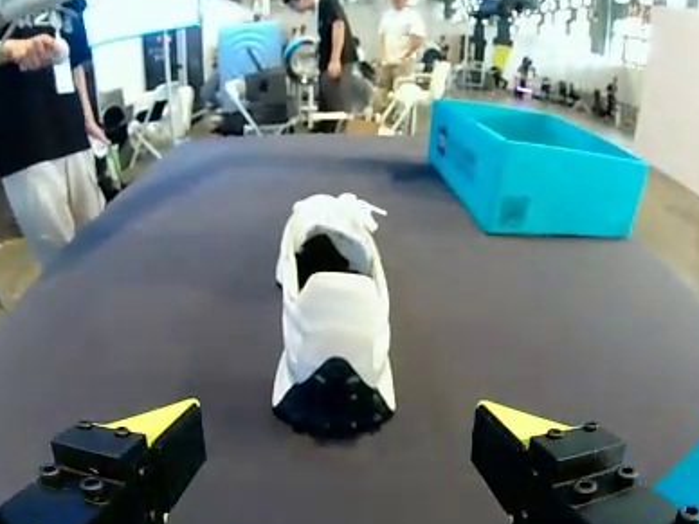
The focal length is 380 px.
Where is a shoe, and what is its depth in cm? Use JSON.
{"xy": [332, 299], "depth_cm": 21.4}
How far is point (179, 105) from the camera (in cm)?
362.9
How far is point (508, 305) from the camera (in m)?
0.386
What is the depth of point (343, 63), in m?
2.567
